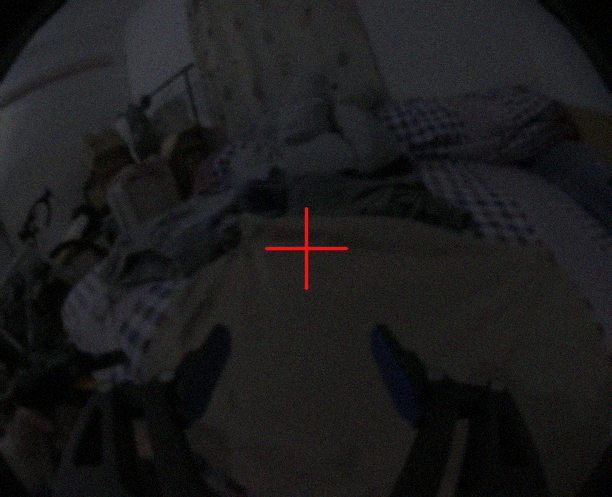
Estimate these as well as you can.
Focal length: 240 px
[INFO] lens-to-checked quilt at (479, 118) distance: 54.6 cm
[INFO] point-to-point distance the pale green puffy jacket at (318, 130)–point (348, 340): 59.2 cm
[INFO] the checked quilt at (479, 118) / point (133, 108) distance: 206.2 cm
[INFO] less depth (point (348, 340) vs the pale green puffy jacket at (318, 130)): point (348, 340)
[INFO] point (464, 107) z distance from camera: 57.7 cm
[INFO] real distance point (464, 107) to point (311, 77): 58.4 cm
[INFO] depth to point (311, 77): 61.5 cm
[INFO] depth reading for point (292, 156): 59.2 cm
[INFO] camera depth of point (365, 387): 15.9 cm
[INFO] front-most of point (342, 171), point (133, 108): point (342, 171)
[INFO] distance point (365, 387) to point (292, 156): 58.7 cm
